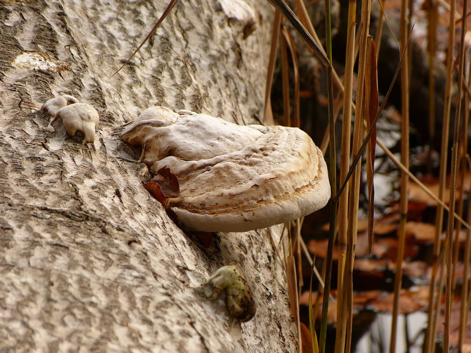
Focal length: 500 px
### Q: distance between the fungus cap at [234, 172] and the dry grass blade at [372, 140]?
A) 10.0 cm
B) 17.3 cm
A) 10.0 cm

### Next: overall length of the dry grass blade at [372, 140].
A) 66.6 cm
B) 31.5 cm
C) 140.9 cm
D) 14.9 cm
D) 14.9 cm

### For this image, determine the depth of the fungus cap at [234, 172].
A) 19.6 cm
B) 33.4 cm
B) 33.4 cm

